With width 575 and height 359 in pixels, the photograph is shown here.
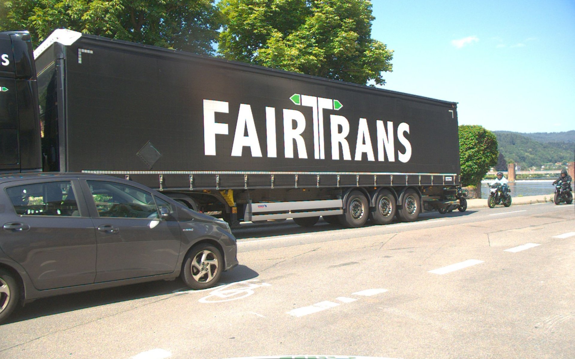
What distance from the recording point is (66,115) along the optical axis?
29.5ft

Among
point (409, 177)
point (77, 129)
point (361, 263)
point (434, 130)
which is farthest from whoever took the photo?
point (434, 130)

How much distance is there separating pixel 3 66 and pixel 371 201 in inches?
392

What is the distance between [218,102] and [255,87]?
106 cm

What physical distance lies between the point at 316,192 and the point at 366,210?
66.5 inches

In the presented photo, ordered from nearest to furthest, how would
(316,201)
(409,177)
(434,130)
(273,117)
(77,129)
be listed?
(77,129) → (273,117) → (316,201) → (409,177) → (434,130)

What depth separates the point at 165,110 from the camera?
10.1 metres

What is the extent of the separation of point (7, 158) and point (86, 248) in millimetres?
4165

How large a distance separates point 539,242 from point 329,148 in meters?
5.63

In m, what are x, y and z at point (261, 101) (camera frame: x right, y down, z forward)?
(-0.75, -1.75, 11.76)

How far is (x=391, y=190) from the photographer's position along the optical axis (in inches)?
591

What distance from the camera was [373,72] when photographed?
2709 centimetres

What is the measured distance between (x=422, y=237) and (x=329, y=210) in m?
2.90

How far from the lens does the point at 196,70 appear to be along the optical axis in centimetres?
1066

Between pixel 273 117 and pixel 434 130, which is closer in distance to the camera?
pixel 273 117

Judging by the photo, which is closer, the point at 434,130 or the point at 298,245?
the point at 298,245

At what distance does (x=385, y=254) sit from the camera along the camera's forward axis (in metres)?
9.01

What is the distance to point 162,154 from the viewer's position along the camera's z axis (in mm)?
9902

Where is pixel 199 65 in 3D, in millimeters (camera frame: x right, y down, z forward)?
(-2043, -2342, 10703)

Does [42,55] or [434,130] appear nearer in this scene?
[42,55]

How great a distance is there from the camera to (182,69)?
10462 millimetres

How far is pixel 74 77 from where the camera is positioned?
29.4 feet

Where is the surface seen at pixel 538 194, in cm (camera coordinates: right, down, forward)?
(1762, 122, 3454)
